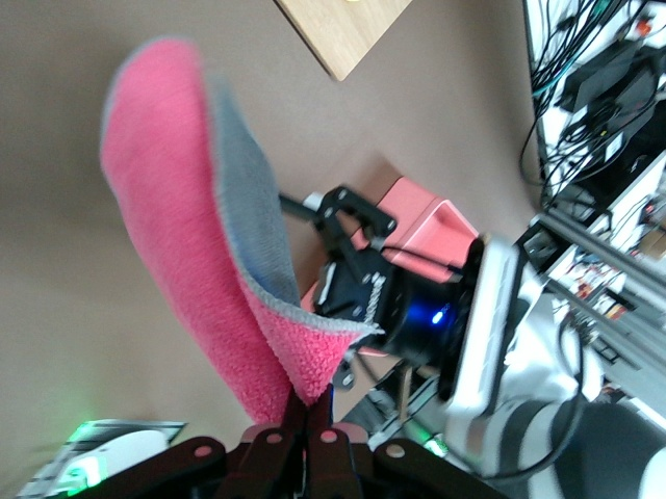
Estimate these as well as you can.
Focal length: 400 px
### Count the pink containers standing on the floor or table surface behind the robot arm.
There is one pink container.

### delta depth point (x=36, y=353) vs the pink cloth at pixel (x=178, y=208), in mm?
324 millimetres.

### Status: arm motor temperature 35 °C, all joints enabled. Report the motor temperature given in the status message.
35 °C

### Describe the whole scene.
A robot workspace is seen at a tilted angle, with a pink and grey cloth in the foreground and a black and white robot arm with a blue light behind it. A pink container sits on a beige surface, and a piece of light wood is at the top edge. Tangled cables and electronic equipment fill the right side.

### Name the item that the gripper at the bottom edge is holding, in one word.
Cloth

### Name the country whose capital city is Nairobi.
Nairobi is the capital of Kenya.

